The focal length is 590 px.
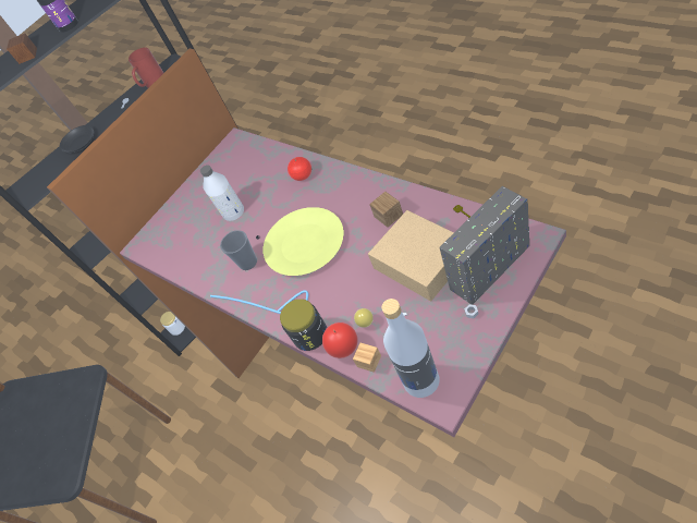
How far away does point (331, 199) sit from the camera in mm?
1593

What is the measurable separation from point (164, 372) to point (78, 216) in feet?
3.558

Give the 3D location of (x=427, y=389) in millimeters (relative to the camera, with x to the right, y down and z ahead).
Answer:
(157, 255, 1181)

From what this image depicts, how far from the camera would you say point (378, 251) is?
1371 millimetres

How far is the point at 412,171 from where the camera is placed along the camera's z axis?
2.748 meters

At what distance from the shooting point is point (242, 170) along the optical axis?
176.1cm

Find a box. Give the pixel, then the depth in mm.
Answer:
[486,244], 1193 mm

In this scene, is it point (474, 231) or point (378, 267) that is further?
point (378, 267)

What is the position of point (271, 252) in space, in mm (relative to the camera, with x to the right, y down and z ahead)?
(-198, -24, 1527)

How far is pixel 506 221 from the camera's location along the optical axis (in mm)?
1203

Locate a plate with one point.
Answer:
(303, 241)

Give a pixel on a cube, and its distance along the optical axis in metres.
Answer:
(367,357), 1.244 metres

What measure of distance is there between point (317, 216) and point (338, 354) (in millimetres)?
435

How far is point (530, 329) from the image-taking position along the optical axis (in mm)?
2143

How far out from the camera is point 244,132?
186.3cm

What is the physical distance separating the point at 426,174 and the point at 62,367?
72.63 inches

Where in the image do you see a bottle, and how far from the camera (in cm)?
(410, 352), 105.5 cm

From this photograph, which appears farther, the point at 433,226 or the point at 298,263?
the point at 298,263

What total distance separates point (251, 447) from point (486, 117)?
5.969 feet

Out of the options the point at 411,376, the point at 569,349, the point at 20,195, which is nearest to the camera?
the point at 411,376

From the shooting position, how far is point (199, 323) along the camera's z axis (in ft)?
6.784
